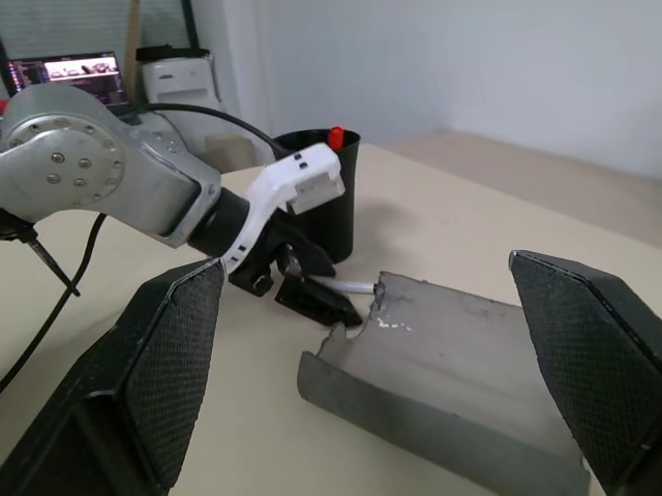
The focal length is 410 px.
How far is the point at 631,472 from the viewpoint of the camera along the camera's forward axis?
61 millimetres

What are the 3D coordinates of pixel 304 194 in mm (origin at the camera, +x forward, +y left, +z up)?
(289, 15, 38)

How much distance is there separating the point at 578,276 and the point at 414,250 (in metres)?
0.330

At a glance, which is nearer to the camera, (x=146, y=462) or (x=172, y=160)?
(x=146, y=462)

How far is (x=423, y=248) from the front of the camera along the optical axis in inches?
16.02

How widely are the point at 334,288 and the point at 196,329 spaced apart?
0.272 metres

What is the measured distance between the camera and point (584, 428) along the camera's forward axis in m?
0.072

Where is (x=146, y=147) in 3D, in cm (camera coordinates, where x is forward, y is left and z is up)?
(23.8, 10.5, 5.9)

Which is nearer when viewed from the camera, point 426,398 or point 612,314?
point 612,314

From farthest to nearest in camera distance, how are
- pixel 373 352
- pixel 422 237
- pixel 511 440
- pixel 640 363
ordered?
1. pixel 422 237
2. pixel 373 352
3. pixel 511 440
4. pixel 640 363

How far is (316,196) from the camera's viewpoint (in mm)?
295

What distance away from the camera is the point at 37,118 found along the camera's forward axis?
196 millimetres

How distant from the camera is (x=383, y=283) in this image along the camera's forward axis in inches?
12.75

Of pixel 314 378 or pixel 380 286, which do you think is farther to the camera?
pixel 380 286

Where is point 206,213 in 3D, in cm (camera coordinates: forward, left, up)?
(26.6, 7.8, 2.2)

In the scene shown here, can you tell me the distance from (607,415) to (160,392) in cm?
7.3

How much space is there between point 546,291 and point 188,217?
0.221 m

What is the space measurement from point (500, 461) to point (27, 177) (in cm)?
27.3

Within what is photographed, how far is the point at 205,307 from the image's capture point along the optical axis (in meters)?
0.087

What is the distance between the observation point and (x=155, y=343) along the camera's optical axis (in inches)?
2.51

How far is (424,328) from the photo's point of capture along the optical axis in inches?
11.74

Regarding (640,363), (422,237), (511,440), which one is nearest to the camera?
(640,363)

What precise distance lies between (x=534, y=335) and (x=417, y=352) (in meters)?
0.197
